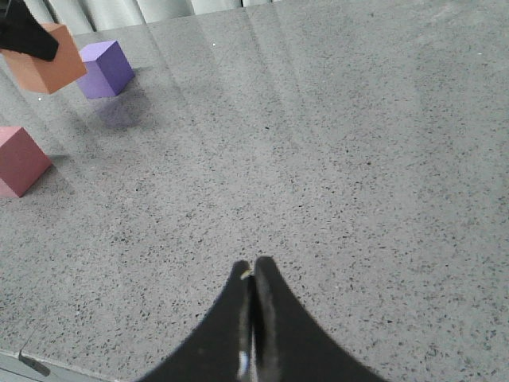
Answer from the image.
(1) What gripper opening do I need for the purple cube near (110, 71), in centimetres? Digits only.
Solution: 8.1
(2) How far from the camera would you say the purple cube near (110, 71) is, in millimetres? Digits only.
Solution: 577
